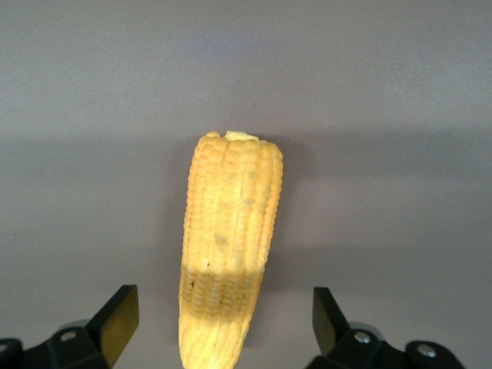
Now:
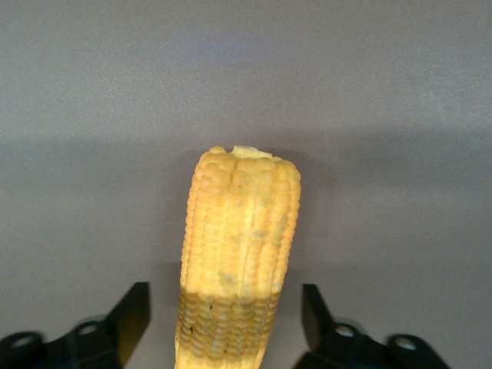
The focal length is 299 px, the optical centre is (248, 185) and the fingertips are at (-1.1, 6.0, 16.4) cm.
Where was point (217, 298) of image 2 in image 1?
[213, 257]
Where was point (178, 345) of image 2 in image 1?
[182, 300]
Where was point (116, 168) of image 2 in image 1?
[126, 152]
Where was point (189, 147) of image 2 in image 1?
[189, 133]
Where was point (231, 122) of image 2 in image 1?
[224, 111]
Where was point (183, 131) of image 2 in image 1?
[184, 119]
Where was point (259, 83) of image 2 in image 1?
[248, 77]
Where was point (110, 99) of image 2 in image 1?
[120, 92]
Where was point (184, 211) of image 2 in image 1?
[186, 187]
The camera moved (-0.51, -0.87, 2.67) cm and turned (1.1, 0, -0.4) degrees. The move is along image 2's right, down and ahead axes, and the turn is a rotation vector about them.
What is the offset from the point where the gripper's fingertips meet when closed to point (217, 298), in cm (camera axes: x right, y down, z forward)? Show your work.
Match in image 1: (213, 257)
Lens distortion: small
Without the rotation = (213, 257) rotated by (-1.1, 0, 0.4) degrees = (212, 263)
Parallax in y = 263 - 298 = -35 px
Pixels from centre = 263 - 185 = 78 px
Depth = (focal length * move down - pixels from centre * move ahead) / parallax = (299 * (-0.87) - 78 * 2.67) / (-35) = (-260.13 - 208.26) / (-35) = -468.39 / (-35) = 13.4 cm
Right of the camera = (x - centre x) * depth / focal length = (217 - 248) * 13.4 / 299 = -1.4 cm
Down from the camera = (y - centre y) * depth / focal length = (298 - 185) * 13.4 / 299 = 5.1 cm
From the fingertips = (right, down, depth) - fingertips = (-1.4, 5.1, 13.4) - (-1.1, 6.0, 16.4) = (-0.3, -0.9, -3.0) cm
Between the fingers? maybe
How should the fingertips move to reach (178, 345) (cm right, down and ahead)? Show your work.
Match in image 1: (182, 300)
Lens distortion: small
Without the rotation = (182, 300) rotated by (-1.1, 0, 0.4) degrees = (181, 306)
Parallax in y = 306 - 345 = -39 px
Pixels from centre = 306 - 185 = 121 px
Depth = (focal length * move down - pixels from centre * move ahead) / parallax = (299 * (-0.87) - 121 * 2.67) / (-39) = (-260.13 - 323.07) / (-39) = -583.2 / (-39) = 15.0 cm
Right of the camera = (x - centre x) * depth / focal length = (178 - 248) * 15.0 / 299 = -3.5 cm
Down from the camera = (y - centre y) * depth / focal length = (345 - 185) * 15.0 / 299 = 8.0 cm
From the fingertips = (right, down, depth) - fingertips = (-3.5, 8.0, 15.0) - (-1.1, 6.0, 16.4) = (-2.4, 2.0, -1.4) cm
Between the fingers? no
